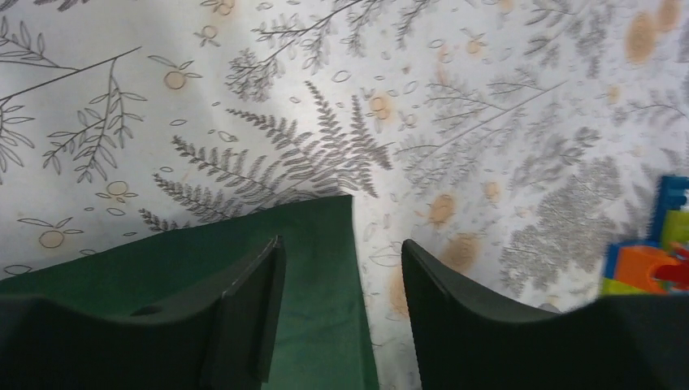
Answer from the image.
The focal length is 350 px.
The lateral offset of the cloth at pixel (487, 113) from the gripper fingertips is 0.098 meters to the right.
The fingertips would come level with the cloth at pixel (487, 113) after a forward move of 0.115 meters.
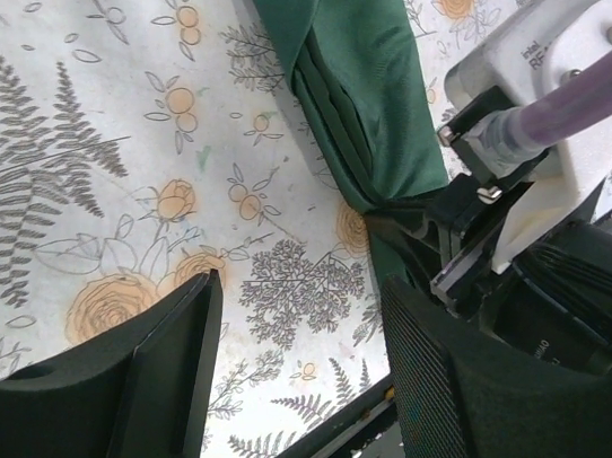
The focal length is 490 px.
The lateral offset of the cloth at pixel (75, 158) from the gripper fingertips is 0.088 meters to the left.
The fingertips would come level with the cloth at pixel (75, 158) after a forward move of 0.058 meters.
